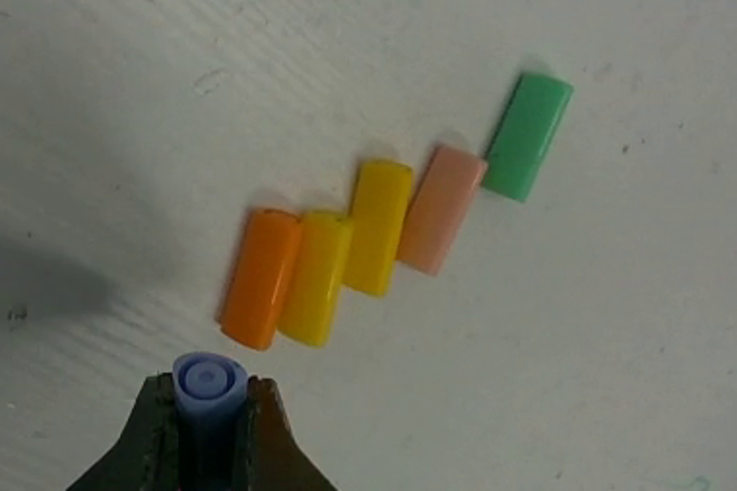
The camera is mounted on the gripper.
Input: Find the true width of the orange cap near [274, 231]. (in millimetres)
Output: 12 millimetres
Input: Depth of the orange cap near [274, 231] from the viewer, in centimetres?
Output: 16.6 centimetres
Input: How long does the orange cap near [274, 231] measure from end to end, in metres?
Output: 0.032 metres
